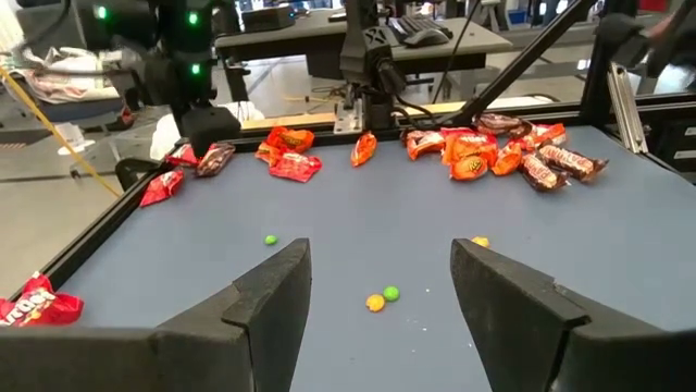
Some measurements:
<question>How far should the hand move laterally to line up with the brown candy bar at (583, 168), in cm? Answer in JSON. Count right as positive.</question>
<answer>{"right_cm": 28.4}</answer>
<question>how much further does the gripper need to advance to be level with the brown candy bar at (583, 168)
Use cm. Answer in JSON.</question>
<answer>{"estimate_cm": 33.5}</answer>
